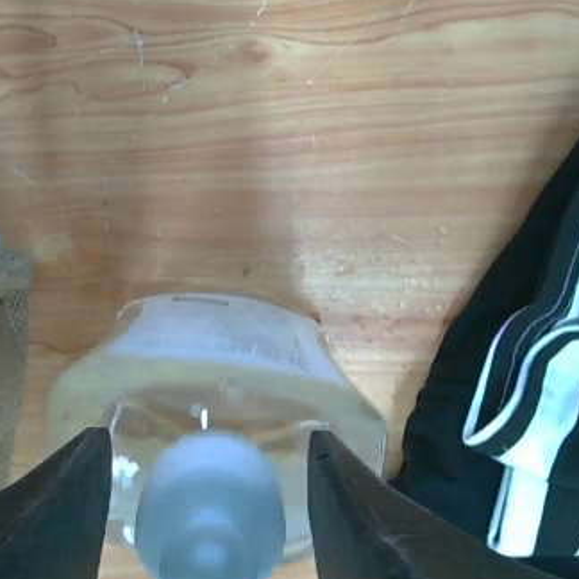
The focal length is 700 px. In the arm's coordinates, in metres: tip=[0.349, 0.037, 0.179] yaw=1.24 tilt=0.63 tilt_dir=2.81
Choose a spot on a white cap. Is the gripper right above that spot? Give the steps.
White cap: at (209, 515)
Spot straight below the gripper: (207, 449)
Gap right in the image ≈ 0.002 m
Gap up in the image ≈ -0.008 m
Image right, in the arm's axes = (cos(yaw), sin(yaw)) = (cos(1.24), sin(1.24)) = (0.325, 0.946)
Image up, in the arm's axes = (-sin(yaw), cos(yaw)) = (-0.946, 0.325)
Move = gap right × image right + gap up × image up = 0.002 × (0.325, 0.946) + (-0.008) × (-0.946, 0.325) = (0.008, -0.001) m
Goal = tip + move = (0.349, 0.037) + (0.008, -0.001) = (0.357, 0.036) m
Length of the move = √(0.008² + (-0.001)²) = 0.008 m
Lined up (within 0.02 m)? 0.008 < 0.02, so yes
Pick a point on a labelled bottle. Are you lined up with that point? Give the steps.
Labelled bottle: at (209, 388)
Spot straight below the gripper: (207, 449)
Gap right in the image ≈ 0.000 m
Gap up in the image ≈ 0.004 m
Image right, in the arm's axes = (cos(yaw), sin(yaw)) = (cos(1.24), sin(1.24)) = (0.325, 0.946)
Image up, in the arm's axes = (-sin(yaw), cos(yaw)) = (-0.946, 0.325)
Move = gap right × image right + gap up × image up = 0.000 × (0.325, 0.946) + 0.004 × (-0.946, 0.325) = (-0.004, 0.001) m
Goal = tip + move = (0.349, 0.037) + (-0.004, 0.001) = (0.345, 0.038) m
Length of the move = √((-0.004)² + 0.001²) = 0.004 m
Lined up (within 0.02 m)? 0.004 < 0.02, so yes
